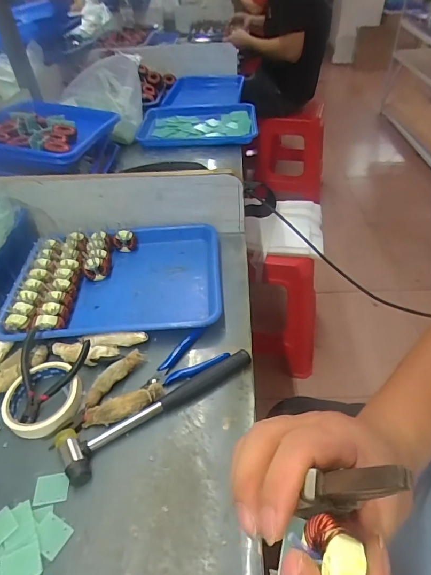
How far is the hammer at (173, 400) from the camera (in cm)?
45.5
